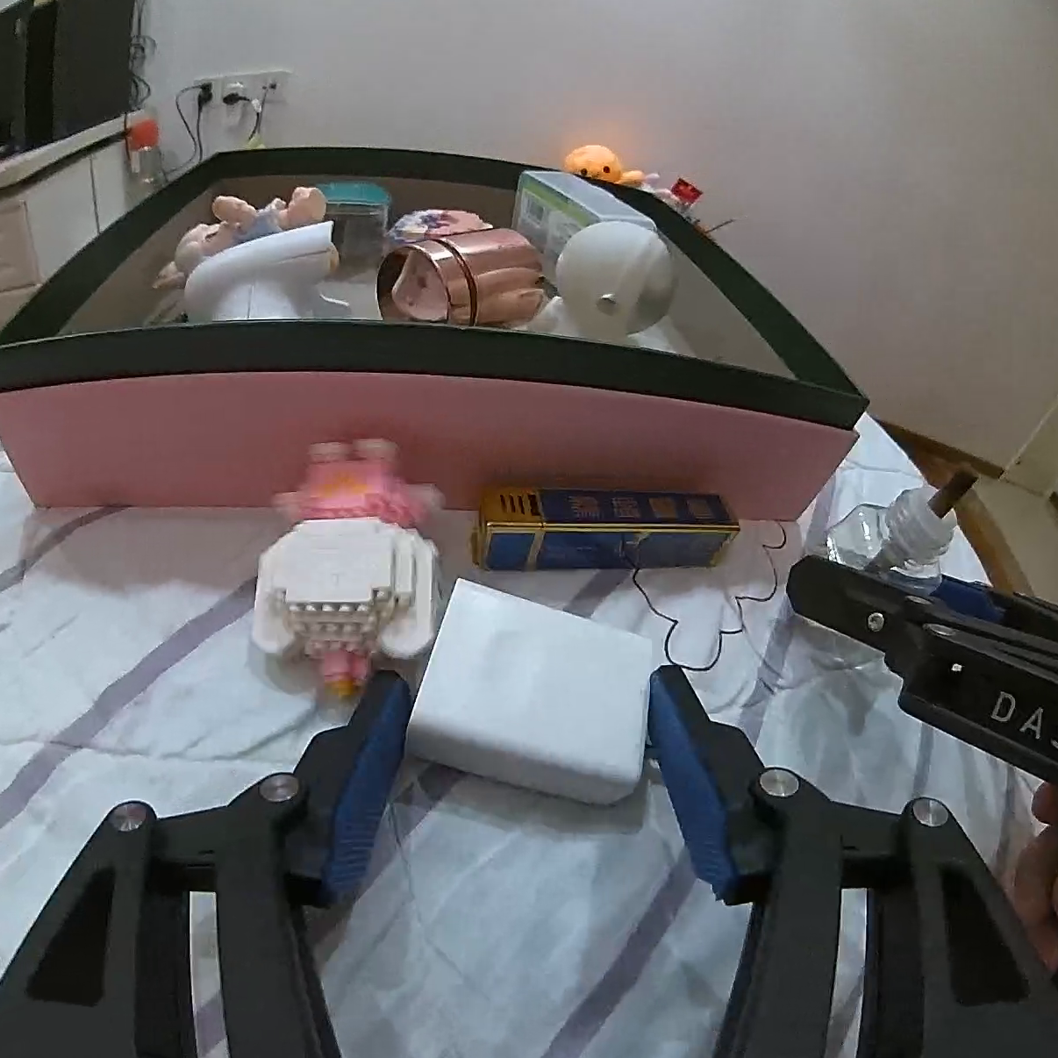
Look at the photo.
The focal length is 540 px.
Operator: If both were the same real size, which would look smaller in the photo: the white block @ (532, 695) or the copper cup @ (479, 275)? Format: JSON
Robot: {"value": "the copper cup"}
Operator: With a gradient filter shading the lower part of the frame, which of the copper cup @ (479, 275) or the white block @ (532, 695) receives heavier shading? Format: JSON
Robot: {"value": "the white block"}
